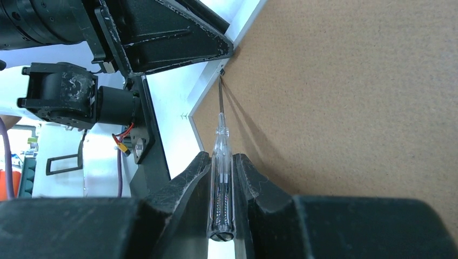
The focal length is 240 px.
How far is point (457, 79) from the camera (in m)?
0.087
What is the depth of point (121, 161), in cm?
47.4
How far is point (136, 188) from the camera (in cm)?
38.5
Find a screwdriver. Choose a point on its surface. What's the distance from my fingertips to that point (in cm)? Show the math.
Where the fingertips would meet: at (222, 158), depth ≈ 14.9 cm
Screwdriver: at (221, 229), depth ≈ 10.2 cm
Ahead = object depth - fingertip depth = 10.2 - 14.9 = -4.7 cm
Right of the fingertips ≈ 0.1 cm
Down from the fingertips ≈ 2.6 cm
Total distance = √(ahead² + right² + down²) = √((-4.7)² + 0.1² + 2.6²) = 5.4 cm
